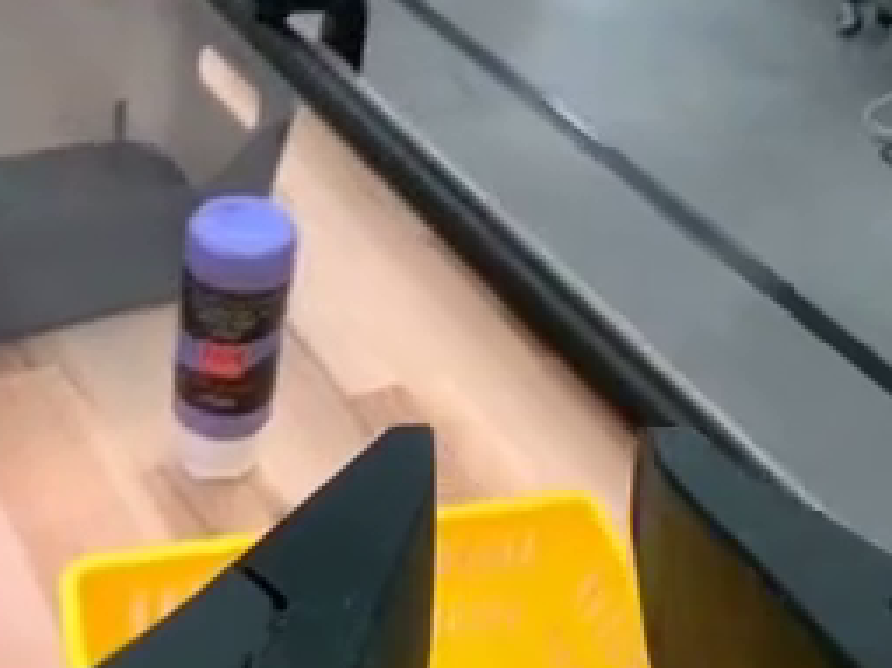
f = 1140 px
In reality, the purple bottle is 2.9 centimeters wide.
